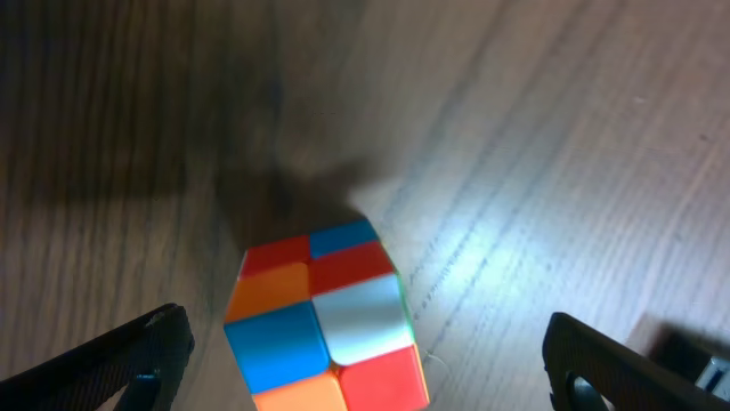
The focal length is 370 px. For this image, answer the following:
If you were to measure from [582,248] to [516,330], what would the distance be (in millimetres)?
49

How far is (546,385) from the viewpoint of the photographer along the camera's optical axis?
18.9cm

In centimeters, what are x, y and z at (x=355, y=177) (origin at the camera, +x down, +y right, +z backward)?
(-1.0, -0.2, -14.4)

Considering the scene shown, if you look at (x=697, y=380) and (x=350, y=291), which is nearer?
(x=350, y=291)

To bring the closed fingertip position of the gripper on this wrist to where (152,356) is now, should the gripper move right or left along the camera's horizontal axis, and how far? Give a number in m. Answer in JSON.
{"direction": "left", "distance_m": 0.046}

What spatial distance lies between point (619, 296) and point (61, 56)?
250 millimetres

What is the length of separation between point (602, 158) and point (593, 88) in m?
0.030

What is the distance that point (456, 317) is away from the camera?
0.553ft

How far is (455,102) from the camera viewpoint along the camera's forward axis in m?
0.142

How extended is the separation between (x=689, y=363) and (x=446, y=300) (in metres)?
0.135

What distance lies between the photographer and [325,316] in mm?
100

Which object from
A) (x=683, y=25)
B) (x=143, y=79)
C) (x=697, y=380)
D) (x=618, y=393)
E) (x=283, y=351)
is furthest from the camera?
(x=697, y=380)

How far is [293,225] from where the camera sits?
14.5 centimetres

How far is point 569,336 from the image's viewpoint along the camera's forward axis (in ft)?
0.274

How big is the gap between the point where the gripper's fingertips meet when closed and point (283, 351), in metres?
0.022

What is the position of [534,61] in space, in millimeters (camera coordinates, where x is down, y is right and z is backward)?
(-55, 67, -142)

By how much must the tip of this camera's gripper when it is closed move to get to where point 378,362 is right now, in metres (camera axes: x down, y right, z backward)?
(0.011, 0.005, -0.011)

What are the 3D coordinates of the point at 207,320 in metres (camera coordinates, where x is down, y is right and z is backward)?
(0.047, -0.063, -0.150)

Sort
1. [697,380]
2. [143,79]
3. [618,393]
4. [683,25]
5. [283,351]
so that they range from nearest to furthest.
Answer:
1. [618,393]
2. [283,351]
3. [143,79]
4. [683,25]
5. [697,380]

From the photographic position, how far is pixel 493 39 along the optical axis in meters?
0.138

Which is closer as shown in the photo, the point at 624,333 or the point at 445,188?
the point at 445,188

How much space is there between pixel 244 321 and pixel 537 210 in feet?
0.418

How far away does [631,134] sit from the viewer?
0.157m

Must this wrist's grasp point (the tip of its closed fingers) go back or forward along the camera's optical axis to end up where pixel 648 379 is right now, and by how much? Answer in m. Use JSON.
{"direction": "back", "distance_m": 0.033}

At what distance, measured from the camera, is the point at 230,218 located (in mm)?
140

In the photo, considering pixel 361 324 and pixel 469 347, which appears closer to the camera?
pixel 361 324

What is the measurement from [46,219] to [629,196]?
23.5cm
